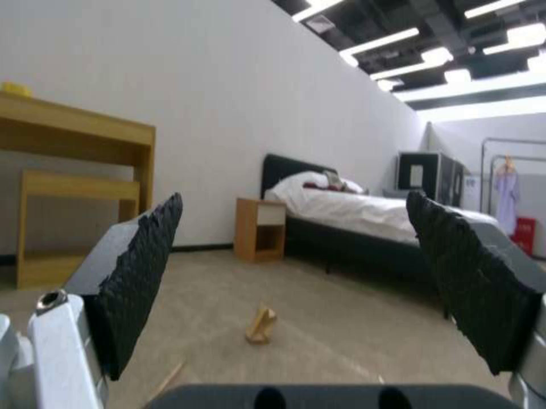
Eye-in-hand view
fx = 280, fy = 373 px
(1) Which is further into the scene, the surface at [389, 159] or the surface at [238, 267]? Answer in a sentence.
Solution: The surface at [389, 159] is farther.
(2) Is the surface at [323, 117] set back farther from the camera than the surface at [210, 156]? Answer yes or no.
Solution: Yes.
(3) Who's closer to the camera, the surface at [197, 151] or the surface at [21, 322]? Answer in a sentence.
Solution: That's the surface at [21, 322].
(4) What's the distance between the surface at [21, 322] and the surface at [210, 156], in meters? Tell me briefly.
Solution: 1.76 m
